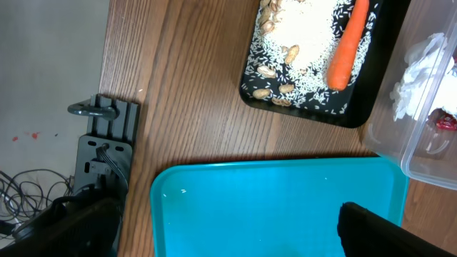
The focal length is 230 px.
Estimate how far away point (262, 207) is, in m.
0.378
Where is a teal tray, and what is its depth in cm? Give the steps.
Pixel: (251, 209)
Endpoints: (152, 212), (403, 205)
Apparent size = √((403 - 152)² + (212 - 205)²) = 251 px
Actual size ≈ 41.5 cm
Depth = focal length × actual size / apparent size = 230 × 41.5 / 251 = 38.0 cm
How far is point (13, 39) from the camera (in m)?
0.997
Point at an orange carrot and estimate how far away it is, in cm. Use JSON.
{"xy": [340, 68], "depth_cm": 31.0}
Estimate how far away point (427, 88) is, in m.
0.276
